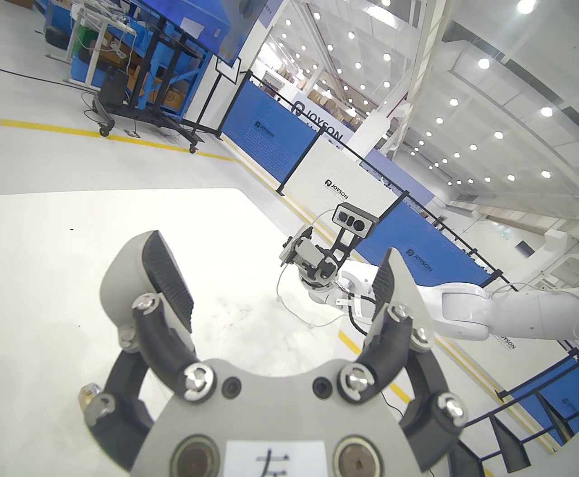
farther-by the point at (x=121, y=106) vs the point at (x=321, y=335) = 1.4 m
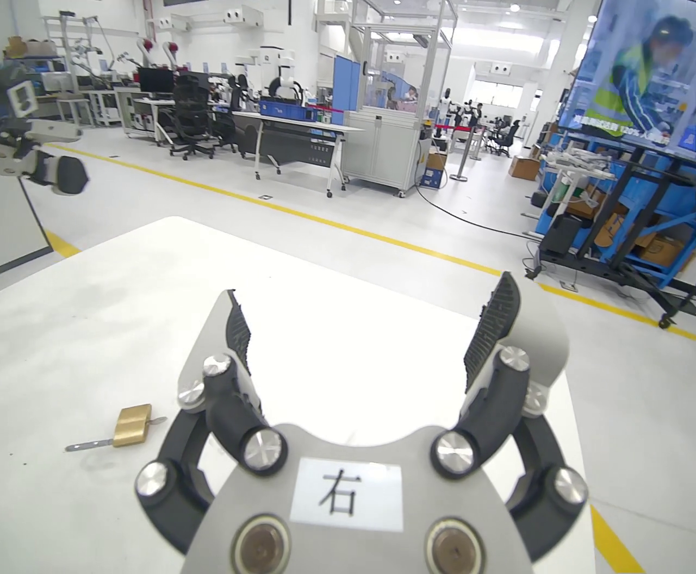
farther-by the point at (x=223, y=41) vs the point at (x=84, y=309) = 5.0 m
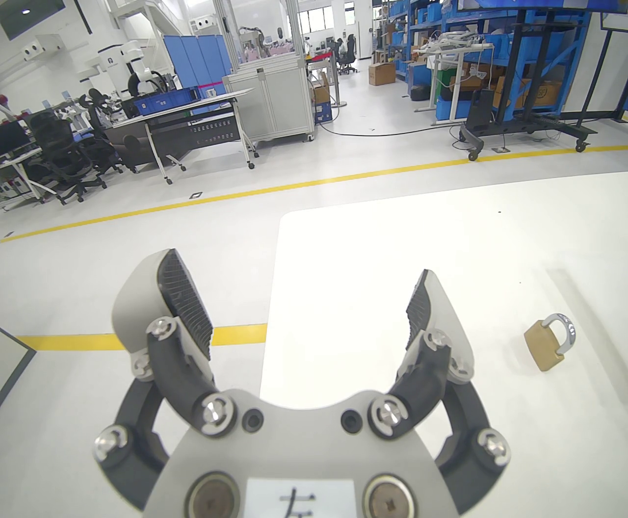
farther-by the point at (x=418, y=73) vs the point at (x=519, y=134) = 1.4 m
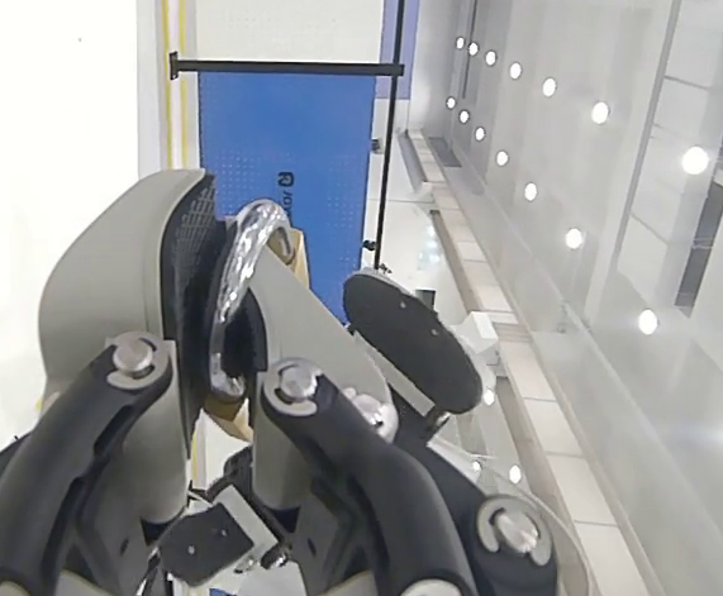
farther-by the point at (x=566, y=146) vs the point at (x=652, y=472) = 1.8 m
